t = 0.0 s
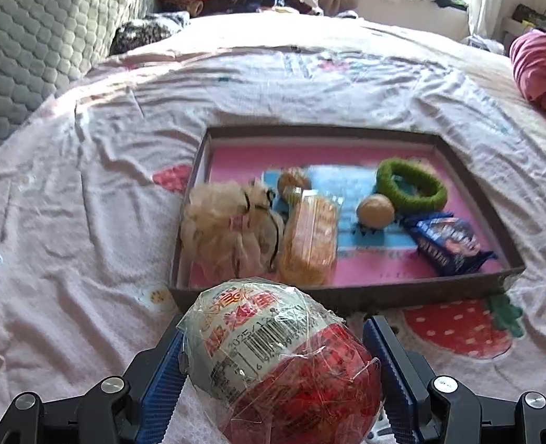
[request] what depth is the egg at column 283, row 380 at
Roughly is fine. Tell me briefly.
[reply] 7 cm.
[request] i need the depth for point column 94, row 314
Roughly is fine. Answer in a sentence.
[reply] I'd estimate 22 cm.
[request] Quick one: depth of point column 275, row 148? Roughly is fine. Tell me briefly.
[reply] Estimated at 39 cm.
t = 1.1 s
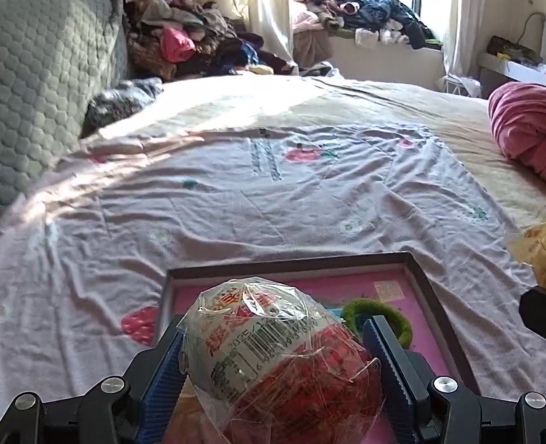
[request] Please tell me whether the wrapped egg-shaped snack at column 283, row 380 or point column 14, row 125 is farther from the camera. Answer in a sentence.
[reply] It's point column 14, row 125.
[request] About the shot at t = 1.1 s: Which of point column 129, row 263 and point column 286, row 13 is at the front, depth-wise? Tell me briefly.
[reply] Closer: point column 129, row 263
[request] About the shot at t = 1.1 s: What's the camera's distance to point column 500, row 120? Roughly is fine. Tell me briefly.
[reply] Around 72 cm.
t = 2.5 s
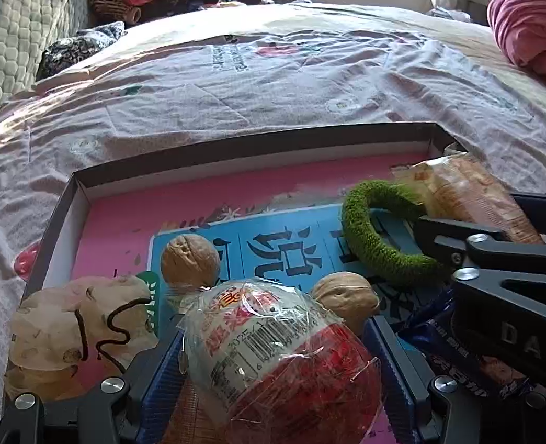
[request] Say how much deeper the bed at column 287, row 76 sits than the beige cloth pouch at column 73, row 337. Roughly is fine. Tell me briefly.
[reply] By about 26 cm.
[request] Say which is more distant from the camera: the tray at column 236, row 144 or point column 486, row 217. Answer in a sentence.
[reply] The tray at column 236, row 144 is further away.
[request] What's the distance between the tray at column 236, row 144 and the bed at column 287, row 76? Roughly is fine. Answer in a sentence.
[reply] I get 19 cm.
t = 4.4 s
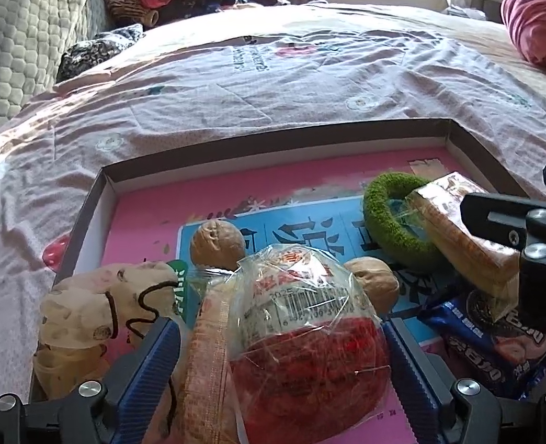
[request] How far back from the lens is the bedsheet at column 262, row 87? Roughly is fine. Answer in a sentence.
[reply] The camera is 36 cm from the bedsheet at column 262, row 87.
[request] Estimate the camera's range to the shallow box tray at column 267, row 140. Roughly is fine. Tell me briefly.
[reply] Somewhere near 25 cm.
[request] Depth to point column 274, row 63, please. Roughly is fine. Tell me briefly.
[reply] Close to 46 cm.
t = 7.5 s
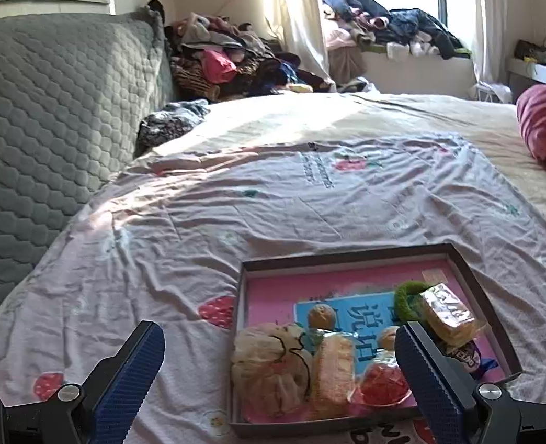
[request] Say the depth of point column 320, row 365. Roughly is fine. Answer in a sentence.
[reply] It's about 29 cm away.
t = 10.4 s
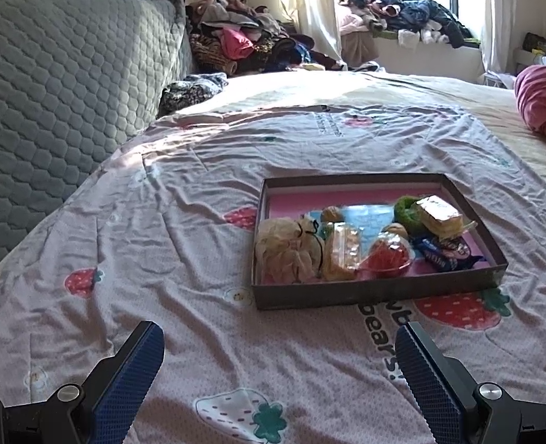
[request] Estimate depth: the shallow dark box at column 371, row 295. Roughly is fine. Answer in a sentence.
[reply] The shallow dark box at column 371, row 295 sits about 33 cm away.
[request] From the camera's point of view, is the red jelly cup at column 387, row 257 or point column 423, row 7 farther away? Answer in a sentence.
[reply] Point column 423, row 7 is the more distant one.
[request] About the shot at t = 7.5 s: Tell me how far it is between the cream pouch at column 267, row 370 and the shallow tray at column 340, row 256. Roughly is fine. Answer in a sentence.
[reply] They're about 20 cm apart.
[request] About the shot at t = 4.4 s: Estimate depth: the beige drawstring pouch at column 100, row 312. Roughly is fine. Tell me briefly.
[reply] Roughly 13 cm.
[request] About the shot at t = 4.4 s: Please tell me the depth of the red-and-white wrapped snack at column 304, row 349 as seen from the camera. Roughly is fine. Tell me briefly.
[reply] Estimated at 8 cm.
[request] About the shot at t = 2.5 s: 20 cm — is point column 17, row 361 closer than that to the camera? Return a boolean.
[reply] True
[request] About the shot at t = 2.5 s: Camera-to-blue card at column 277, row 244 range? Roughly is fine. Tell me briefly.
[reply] Estimated at 20 cm.
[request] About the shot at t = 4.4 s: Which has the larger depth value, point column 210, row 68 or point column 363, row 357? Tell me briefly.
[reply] point column 210, row 68
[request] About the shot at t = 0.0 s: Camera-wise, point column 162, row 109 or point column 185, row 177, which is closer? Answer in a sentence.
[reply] That's point column 185, row 177.
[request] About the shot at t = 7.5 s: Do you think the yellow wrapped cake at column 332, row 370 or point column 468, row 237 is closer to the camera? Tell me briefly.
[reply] Going with the yellow wrapped cake at column 332, row 370.
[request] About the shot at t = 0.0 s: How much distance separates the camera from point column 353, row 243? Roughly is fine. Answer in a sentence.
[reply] I'd say 28 cm.
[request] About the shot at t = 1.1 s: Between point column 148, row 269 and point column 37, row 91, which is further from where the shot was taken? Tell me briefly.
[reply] Point column 37, row 91, I'd say.
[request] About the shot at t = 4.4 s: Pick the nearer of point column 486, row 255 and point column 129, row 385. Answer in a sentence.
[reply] Point column 129, row 385 is in front.
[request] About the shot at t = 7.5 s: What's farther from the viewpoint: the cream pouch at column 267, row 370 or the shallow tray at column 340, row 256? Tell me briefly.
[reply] The shallow tray, I'd say.
